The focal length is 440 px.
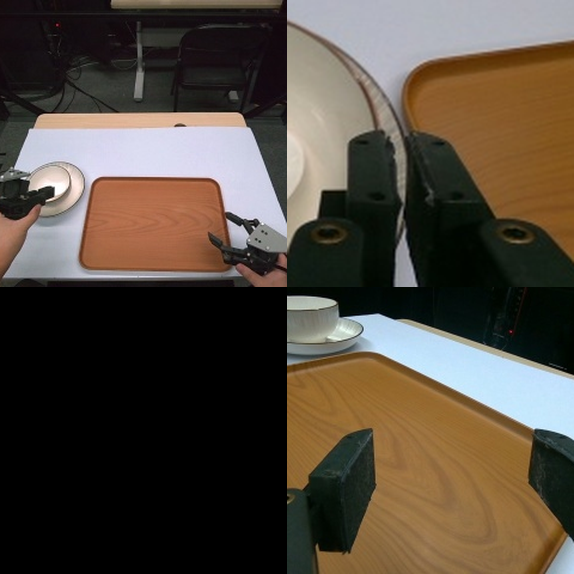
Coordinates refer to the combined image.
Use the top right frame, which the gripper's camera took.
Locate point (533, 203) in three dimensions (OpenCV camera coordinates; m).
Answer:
(0.057, 0.035, 0.256)

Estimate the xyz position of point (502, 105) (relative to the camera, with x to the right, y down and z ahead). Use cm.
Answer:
(4.4, -2.4, 28.8)

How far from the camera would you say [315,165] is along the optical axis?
209 mm

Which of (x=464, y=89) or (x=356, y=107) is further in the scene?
(x=464, y=89)

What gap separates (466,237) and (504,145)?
193mm

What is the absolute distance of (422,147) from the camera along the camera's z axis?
11.2 centimetres

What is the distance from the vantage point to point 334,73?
0.596 ft

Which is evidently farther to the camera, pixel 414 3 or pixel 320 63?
pixel 414 3

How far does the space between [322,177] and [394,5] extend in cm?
15.5

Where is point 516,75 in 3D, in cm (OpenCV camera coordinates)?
(5.6, -4.5, 30.6)

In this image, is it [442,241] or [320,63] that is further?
[320,63]

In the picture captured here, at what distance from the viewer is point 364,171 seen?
0.314ft

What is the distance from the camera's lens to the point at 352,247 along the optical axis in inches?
2.79

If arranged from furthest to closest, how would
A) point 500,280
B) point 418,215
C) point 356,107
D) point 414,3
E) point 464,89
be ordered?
1. point 414,3
2. point 464,89
3. point 356,107
4. point 418,215
5. point 500,280

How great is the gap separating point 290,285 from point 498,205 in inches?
7.74

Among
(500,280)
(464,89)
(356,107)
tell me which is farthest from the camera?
(464,89)

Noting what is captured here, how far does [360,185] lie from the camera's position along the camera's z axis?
3.53 inches

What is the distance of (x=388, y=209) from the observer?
84 millimetres

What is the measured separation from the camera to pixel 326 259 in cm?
6.7

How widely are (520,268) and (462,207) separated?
19 millimetres

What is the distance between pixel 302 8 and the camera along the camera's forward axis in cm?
28.3

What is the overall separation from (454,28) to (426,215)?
24.9 centimetres

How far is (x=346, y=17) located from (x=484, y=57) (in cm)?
9.5
